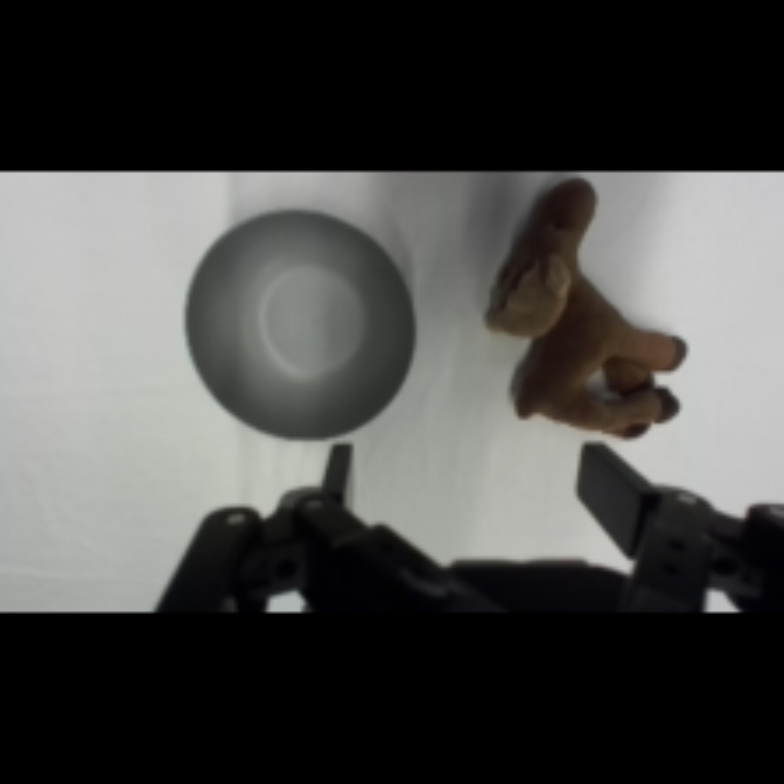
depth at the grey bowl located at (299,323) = 37.6 cm
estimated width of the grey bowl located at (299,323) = 17.3 cm
